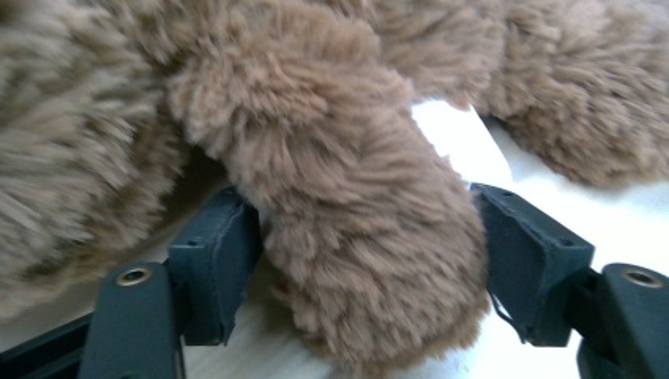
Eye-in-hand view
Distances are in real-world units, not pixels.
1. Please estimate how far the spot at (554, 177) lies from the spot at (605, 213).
~25 millimeters
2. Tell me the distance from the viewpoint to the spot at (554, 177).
~157 millimeters
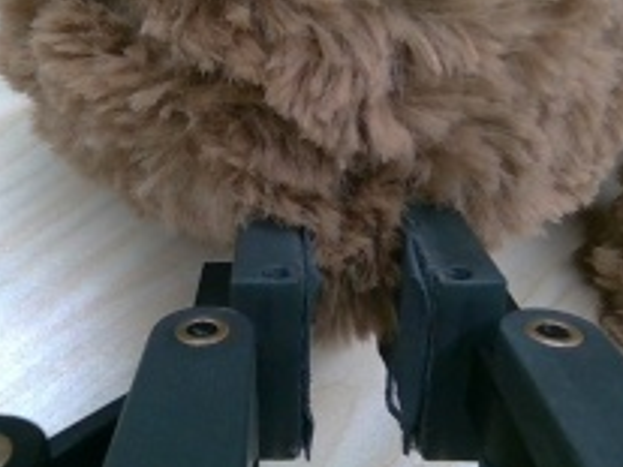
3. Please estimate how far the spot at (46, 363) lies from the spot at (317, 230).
~80 millimeters
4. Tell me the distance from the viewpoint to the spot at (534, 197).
~104 millimeters
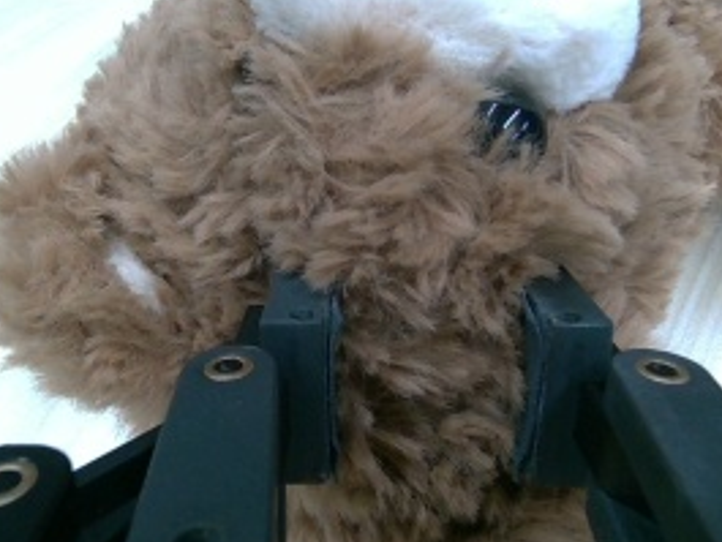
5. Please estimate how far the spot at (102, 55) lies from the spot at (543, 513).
~239 millimeters
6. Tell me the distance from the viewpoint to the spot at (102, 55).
~242 millimeters
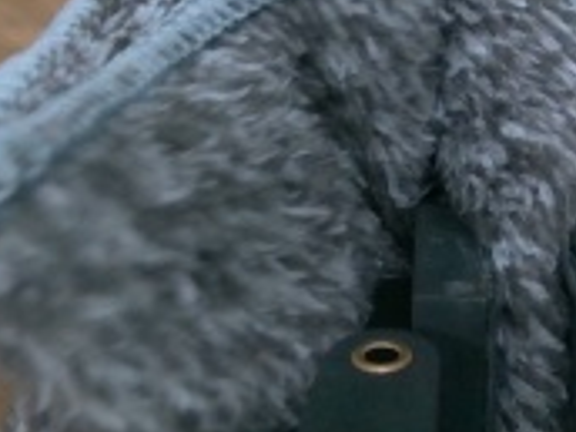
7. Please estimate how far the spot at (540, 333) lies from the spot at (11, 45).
~166 millimeters
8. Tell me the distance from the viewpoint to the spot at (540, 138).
~83 millimeters
